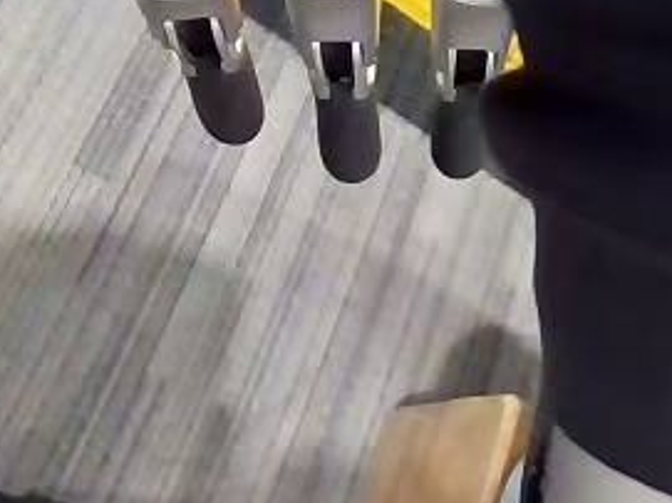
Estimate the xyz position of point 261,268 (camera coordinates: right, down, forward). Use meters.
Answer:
(-0.057, 0.015, 0.634)

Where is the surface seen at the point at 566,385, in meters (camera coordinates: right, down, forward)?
(0.029, 0.017, 0.090)

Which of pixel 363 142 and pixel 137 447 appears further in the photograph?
pixel 137 447

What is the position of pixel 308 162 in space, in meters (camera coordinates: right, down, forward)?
(-0.021, -0.077, 0.669)

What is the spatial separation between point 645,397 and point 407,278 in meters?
0.593

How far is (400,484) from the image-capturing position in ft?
2.057

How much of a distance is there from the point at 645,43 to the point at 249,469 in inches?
22.66

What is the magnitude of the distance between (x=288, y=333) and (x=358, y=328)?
5.9cm

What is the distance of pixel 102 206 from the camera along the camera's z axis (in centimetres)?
61.2

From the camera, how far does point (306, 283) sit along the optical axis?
0.642m

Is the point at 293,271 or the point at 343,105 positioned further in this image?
the point at 293,271

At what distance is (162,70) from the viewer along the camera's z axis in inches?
25.53

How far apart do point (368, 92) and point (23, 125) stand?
48.8 centimetres

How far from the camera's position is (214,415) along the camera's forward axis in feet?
1.967

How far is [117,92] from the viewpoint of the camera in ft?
2.083

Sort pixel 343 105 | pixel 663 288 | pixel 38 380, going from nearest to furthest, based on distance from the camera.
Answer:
pixel 663 288
pixel 343 105
pixel 38 380

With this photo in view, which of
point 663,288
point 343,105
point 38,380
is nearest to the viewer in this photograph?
point 663,288

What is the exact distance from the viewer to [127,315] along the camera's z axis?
0.599 metres

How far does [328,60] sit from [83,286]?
1.519 ft

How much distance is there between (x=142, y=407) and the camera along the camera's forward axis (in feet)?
1.928

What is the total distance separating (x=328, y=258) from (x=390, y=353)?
0.098 meters

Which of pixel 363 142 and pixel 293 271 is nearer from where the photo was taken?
pixel 363 142

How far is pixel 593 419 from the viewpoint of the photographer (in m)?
0.087
